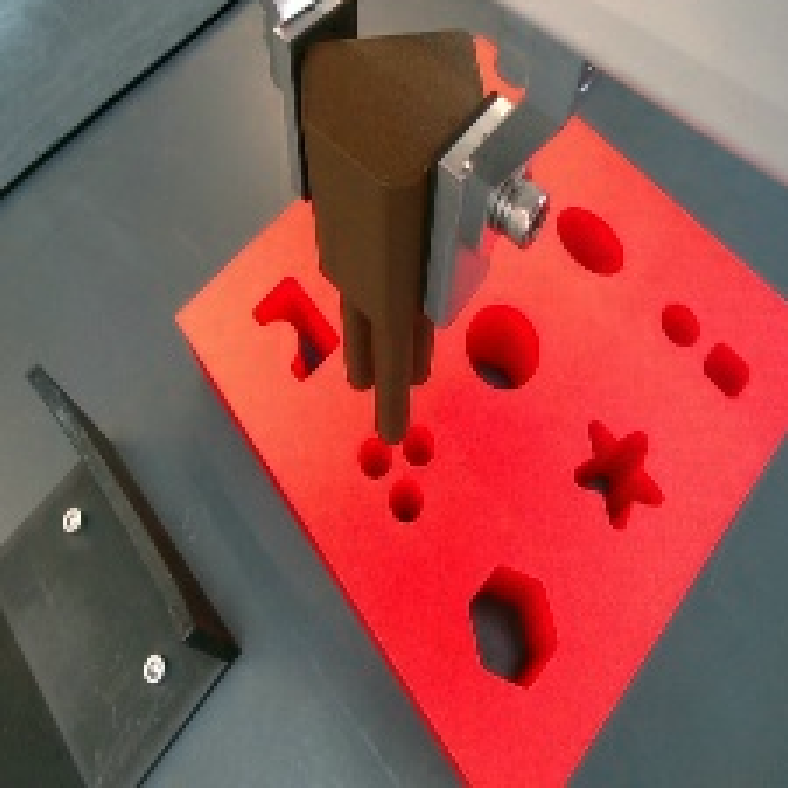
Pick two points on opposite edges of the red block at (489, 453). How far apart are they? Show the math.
Actual size ~ 23.3 cm
Edge pixels: (326, 560), (757, 279)
Size in pixels = sqrt((757 - 326)**2 + (560 - 279)**2) = 515 px
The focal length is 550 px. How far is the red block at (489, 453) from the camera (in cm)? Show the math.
Depth = focal length * actual size / size in pixels = 550 * 23.3 / 515 = 24.9 cm
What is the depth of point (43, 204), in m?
0.37
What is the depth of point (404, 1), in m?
0.42
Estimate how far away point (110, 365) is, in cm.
32.2
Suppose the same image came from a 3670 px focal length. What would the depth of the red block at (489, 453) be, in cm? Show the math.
Depth = focal length * actual size / size in pixels = 3670 * 23.3 / 515 = 166.0 cm
